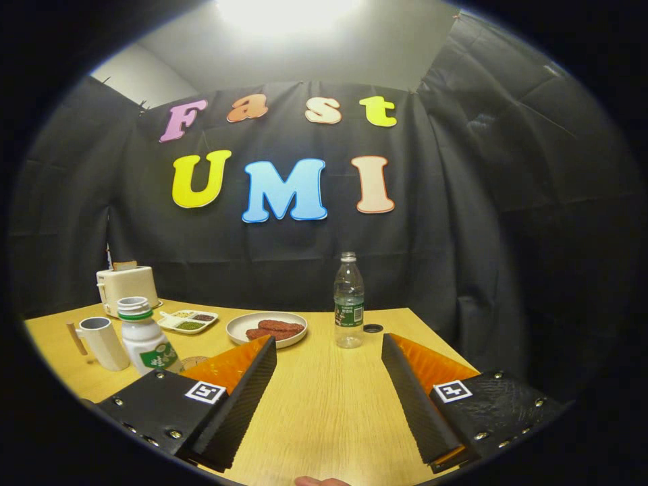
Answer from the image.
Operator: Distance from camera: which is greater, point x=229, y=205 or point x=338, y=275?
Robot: point x=229, y=205
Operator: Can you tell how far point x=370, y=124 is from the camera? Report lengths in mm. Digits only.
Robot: 933
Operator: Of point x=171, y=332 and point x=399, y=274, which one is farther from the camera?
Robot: point x=399, y=274
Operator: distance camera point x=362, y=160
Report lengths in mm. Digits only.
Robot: 914
